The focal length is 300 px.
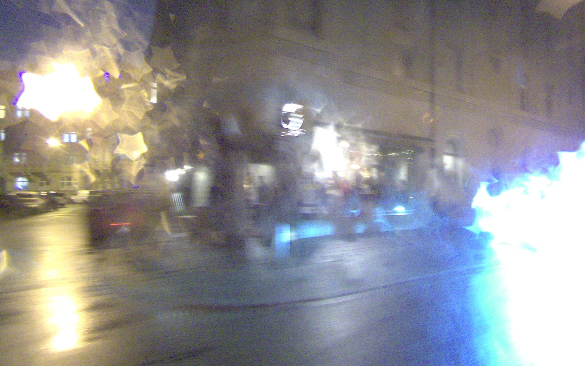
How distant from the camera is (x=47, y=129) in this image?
48.0 metres

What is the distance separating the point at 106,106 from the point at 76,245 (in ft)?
135

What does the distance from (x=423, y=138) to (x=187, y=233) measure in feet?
29.8

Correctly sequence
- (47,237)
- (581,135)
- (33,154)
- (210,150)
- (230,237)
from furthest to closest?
(33,154)
(581,135)
(47,237)
(230,237)
(210,150)

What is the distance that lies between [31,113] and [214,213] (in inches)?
2278

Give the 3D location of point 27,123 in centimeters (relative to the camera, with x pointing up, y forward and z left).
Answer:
(940, 4737, 4219)

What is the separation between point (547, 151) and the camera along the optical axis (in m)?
17.4

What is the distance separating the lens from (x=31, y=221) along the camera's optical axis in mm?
13521

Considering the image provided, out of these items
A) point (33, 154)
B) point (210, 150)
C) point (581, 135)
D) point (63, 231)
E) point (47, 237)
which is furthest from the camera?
point (33, 154)

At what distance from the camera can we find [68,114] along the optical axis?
159 ft

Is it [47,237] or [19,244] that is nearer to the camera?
[19,244]

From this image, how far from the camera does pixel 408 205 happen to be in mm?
11548

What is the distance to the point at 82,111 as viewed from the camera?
159ft

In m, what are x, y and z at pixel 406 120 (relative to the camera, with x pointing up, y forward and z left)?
(2.30, 11.21, -4.19)

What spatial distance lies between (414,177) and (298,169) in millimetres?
5201

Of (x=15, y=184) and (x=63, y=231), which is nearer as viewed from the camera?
(x=63, y=231)

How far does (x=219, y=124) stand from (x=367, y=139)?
494 centimetres

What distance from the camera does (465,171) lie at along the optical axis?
1306 centimetres

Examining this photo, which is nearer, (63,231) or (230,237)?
(230,237)

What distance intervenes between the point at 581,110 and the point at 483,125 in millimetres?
11624

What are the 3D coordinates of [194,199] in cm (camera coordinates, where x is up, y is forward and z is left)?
(-54, 1194, 400)

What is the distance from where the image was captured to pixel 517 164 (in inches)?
605

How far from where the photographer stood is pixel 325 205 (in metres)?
8.82
